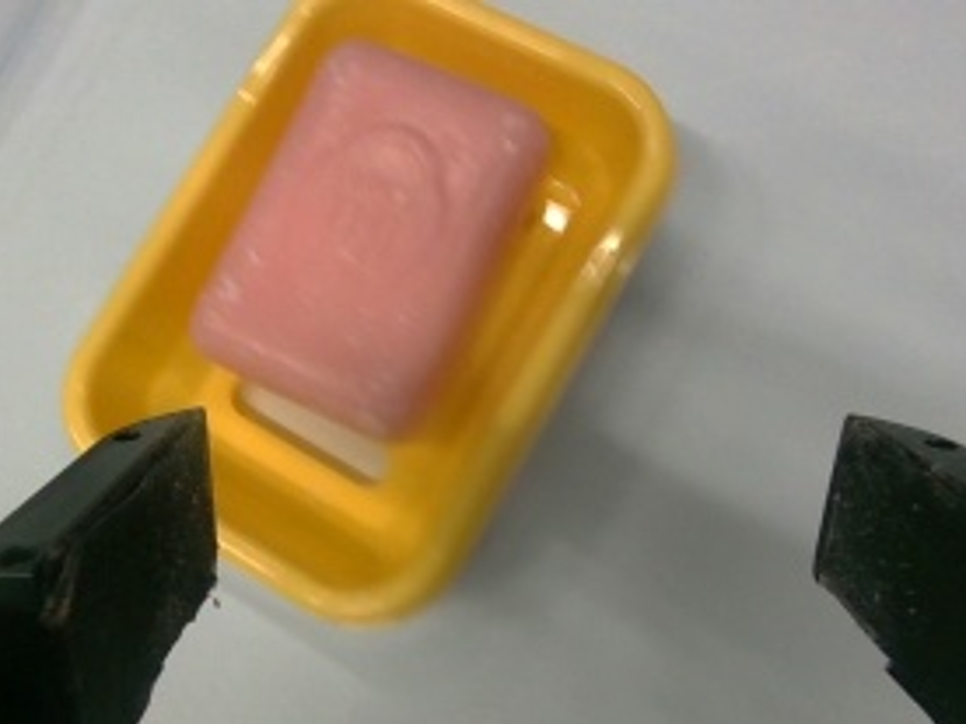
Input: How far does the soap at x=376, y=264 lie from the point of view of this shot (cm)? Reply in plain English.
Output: The depth of the soap at x=376, y=264 is 15.3 centimeters.
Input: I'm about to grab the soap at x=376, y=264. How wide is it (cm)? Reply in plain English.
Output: For the soap at x=376, y=264, the width is 5.3 centimeters.
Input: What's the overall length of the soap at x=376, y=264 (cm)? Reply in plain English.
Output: The span of the soap at x=376, y=264 along its longest direction is 8.8 centimeters.
